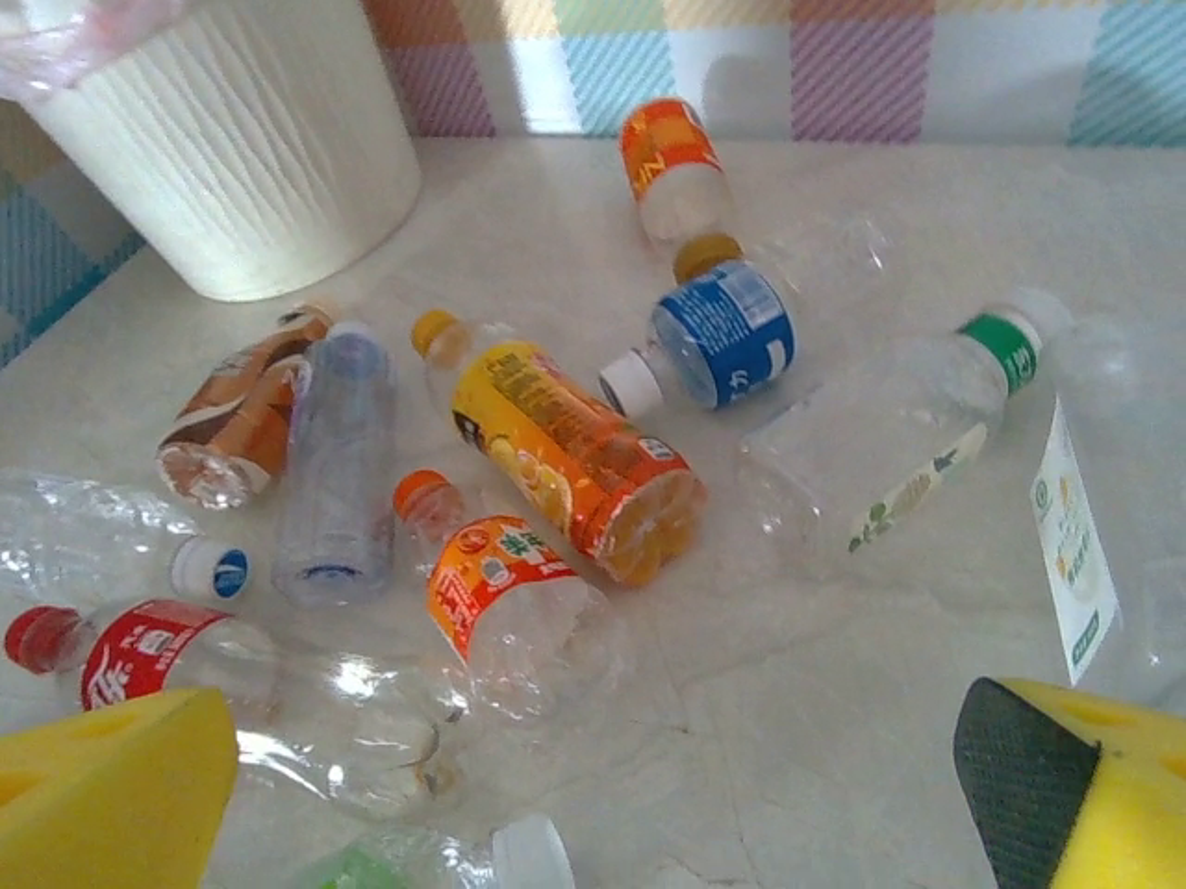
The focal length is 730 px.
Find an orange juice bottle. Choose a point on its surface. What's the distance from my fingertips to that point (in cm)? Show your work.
Where the fingertips would meet: at (595, 721), depth ≈ 9.3 cm
Orange juice bottle: at (558, 447), depth ≈ 31.4 cm
Forward = object depth − fingertip depth = 31.4 − 9.3 = 22.1 cm
Right of the fingertips ≈ -1.2 cm
Down from the fingertips ≈ -3.5 cm
Straight-line distance = √(forward² + right² + down²) = √(22.1² + (-1.2)² + (-3.5)²) = 22.4 cm
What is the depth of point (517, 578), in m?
0.285
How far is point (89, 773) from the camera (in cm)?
6.8
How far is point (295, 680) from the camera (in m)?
0.314
